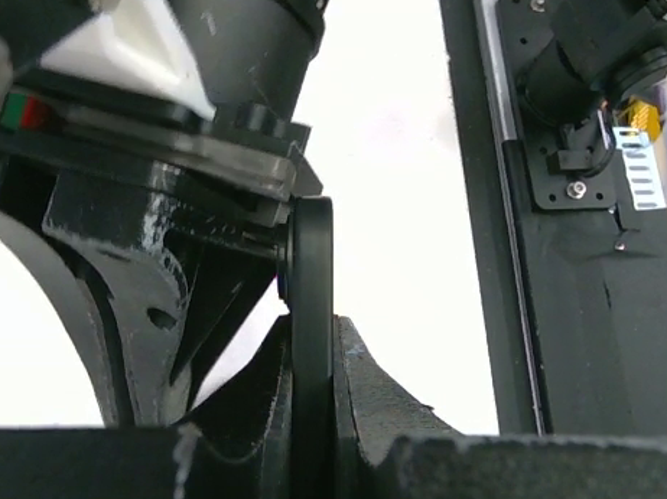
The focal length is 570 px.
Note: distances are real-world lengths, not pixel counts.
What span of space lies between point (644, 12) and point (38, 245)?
1.143ft

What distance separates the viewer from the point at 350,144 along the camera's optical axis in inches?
17.42

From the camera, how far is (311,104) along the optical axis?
44.8cm

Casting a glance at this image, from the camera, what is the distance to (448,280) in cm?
42.4

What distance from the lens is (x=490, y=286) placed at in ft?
1.41

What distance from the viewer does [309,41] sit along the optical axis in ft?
0.47

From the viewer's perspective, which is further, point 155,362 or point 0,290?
point 0,290

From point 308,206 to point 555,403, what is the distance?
0.35 metres

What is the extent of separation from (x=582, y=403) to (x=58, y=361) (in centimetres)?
36.7

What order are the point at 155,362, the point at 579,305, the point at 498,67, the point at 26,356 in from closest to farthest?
the point at 155,362 < the point at 26,356 < the point at 579,305 < the point at 498,67

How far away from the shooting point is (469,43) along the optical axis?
48.5cm

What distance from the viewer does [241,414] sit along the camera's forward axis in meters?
0.08

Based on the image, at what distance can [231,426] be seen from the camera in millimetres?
78

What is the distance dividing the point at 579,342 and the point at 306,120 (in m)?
0.27

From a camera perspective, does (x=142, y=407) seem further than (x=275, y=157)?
Yes

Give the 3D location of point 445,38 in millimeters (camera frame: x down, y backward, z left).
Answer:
(-178, -483, -94)

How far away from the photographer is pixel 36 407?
1.181 feet

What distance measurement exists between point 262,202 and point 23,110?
50 millimetres

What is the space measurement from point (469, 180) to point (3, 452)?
0.44 m

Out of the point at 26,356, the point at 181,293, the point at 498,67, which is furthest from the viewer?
the point at 498,67

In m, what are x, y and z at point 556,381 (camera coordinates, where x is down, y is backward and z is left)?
(0.096, -0.410, -0.162)

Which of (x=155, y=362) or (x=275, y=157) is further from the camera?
(x=155, y=362)

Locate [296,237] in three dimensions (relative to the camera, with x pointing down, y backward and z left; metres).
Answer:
(-0.003, -0.120, 0.008)
